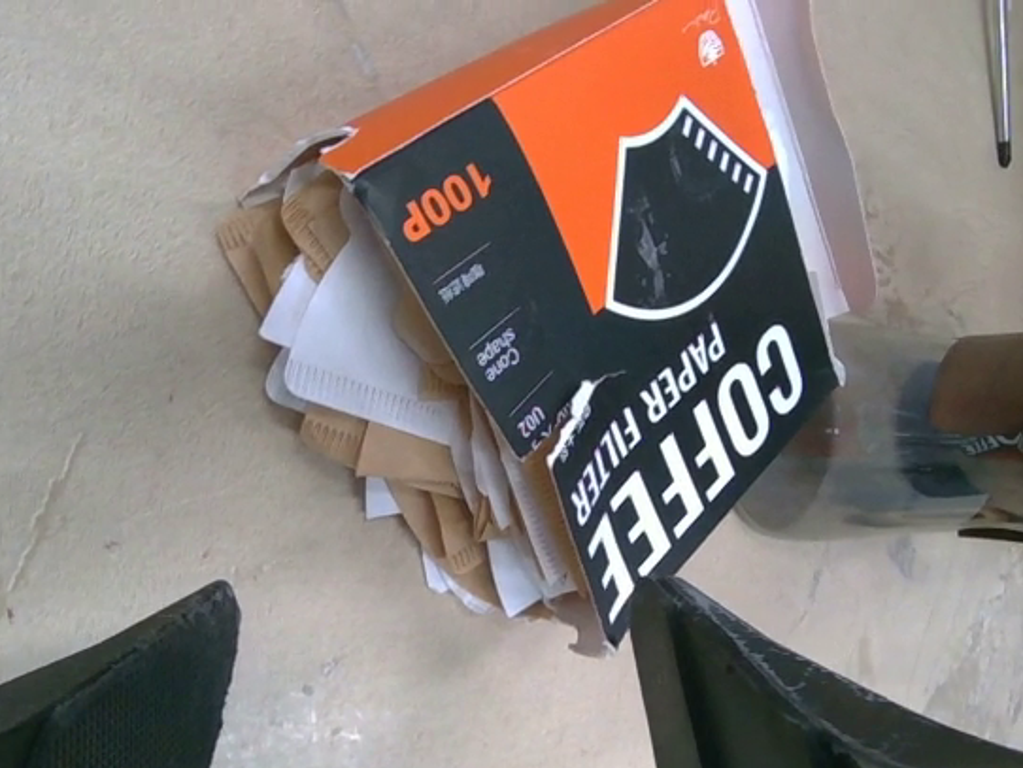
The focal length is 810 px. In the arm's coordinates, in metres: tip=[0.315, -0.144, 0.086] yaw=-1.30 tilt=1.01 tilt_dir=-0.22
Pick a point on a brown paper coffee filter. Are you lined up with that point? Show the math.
Brown paper coffee filter: at (316, 225)
Going straight down, the gripper lands at: (280, 552)
Gap right in the picture: about -0.004 m
Gap up in the picture: about 0.077 m
Picture right, in the arm's axes = (cos(yaw), sin(yaw)) = (cos(-1.30), sin(-1.30)) = (0.267, -0.964)
Picture up, in the arm's axes = (-sin(yaw), cos(yaw)) = (0.964, 0.267)
Move = gap right * picture right + gap up * picture up = -0.004 * (0.267, -0.964) + 0.077 * (0.964, 0.267) = (0.073, 0.024) m
New position = tip + move = (0.315, -0.144) + (0.073, 0.024) = (0.388, -0.120) m
Length of the move = sqrt(0.073^2 + 0.024^2) = 0.077 m
Lined up (within 0.02 m)? 0.077 >= 0.02, so no
